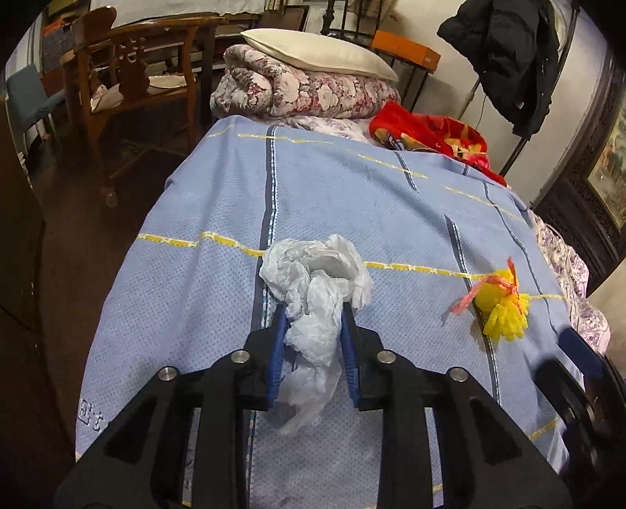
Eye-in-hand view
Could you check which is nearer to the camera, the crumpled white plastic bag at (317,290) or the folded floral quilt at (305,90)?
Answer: The crumpled white plastic bag, by the look of it.
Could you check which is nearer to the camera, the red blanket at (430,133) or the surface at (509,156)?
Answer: The red blanket at (430,133), by the look of it.
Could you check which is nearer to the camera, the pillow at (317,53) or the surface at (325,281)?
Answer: The surface at (325,281), by the look of it.
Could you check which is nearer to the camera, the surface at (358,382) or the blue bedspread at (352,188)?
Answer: The surface at (358,382), by the look of it.
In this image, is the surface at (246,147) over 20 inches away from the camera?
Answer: no
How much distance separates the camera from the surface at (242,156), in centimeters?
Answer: I'd say 21.3 centimeters.
